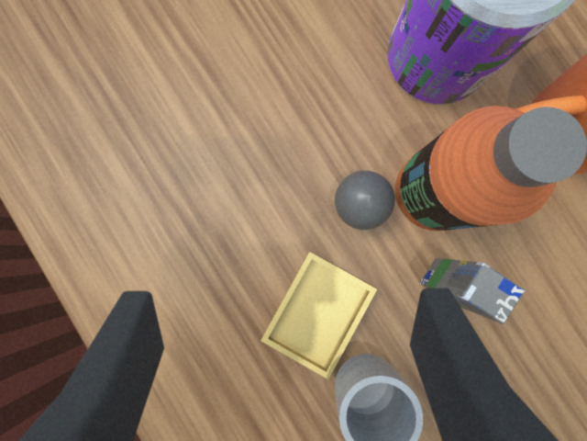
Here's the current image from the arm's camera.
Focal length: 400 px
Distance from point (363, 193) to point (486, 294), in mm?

89

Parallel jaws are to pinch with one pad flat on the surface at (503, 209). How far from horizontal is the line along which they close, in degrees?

32

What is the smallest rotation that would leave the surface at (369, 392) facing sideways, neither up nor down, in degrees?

90

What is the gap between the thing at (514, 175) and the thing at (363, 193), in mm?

6

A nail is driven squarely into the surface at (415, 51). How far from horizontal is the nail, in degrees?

0

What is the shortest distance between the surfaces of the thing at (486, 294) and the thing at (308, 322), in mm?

32

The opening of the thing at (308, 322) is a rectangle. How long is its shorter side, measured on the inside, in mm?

45

